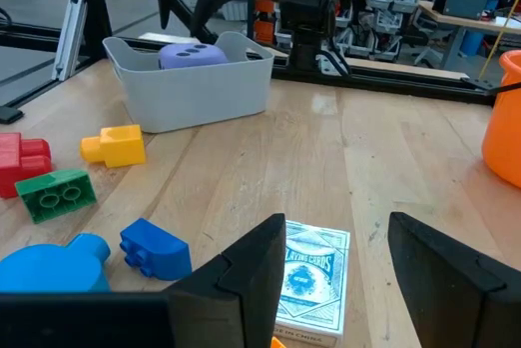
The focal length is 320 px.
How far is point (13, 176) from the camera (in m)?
0.28
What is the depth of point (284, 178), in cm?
35.7
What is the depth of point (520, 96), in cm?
34.2
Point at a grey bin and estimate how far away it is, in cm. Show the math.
Position in the image: (196, 96)
Endpoints: (123, 85), (269, 79)
Size in the image = sqrt((269 - 123)**2 + (85 - 79)**2) = 146 px
Real size ~ 17.7 cm
Distance from the camera = focal length * real size / size in the image = 320 * 17.7 / 146 = 38.8 cm
